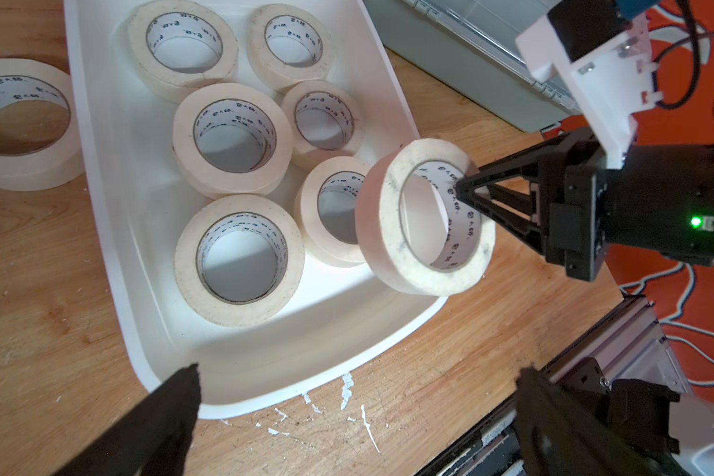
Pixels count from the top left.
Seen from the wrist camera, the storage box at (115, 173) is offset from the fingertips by 210mm left.
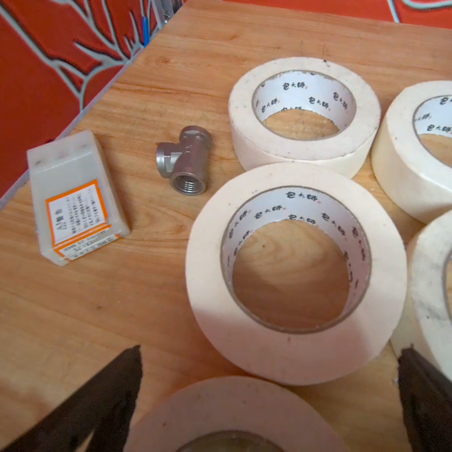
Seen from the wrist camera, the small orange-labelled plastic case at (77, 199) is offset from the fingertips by 130mm left.
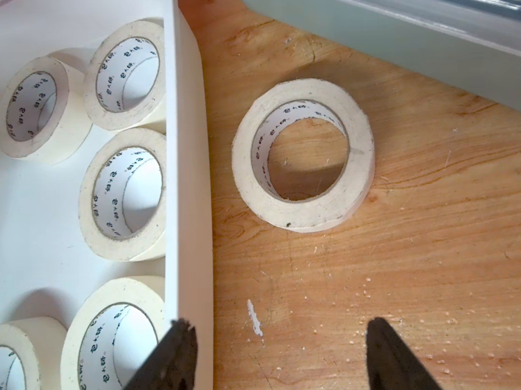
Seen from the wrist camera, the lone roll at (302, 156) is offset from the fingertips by 20mm right.
